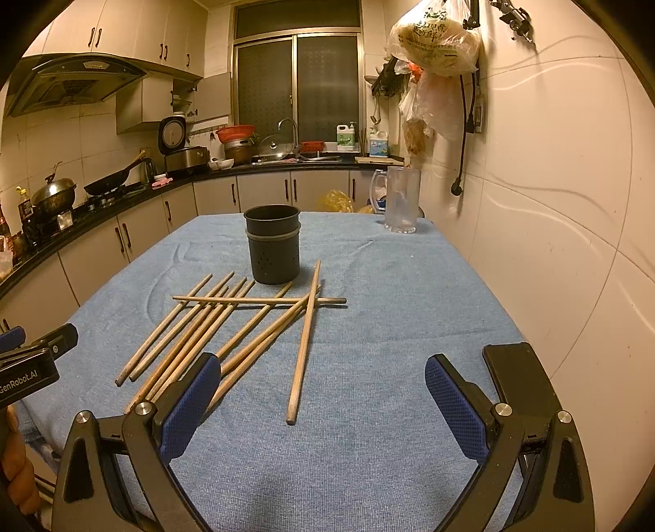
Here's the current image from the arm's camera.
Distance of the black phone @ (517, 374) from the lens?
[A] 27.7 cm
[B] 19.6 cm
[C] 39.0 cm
B
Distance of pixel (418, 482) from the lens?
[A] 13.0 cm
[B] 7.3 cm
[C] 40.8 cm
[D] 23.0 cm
A
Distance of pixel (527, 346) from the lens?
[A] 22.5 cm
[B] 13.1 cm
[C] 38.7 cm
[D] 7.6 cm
A
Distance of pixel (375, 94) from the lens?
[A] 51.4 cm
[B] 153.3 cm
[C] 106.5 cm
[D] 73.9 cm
B
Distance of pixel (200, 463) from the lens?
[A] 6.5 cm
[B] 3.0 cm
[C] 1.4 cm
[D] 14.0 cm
D
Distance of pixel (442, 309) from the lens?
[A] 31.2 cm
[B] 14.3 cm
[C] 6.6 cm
A
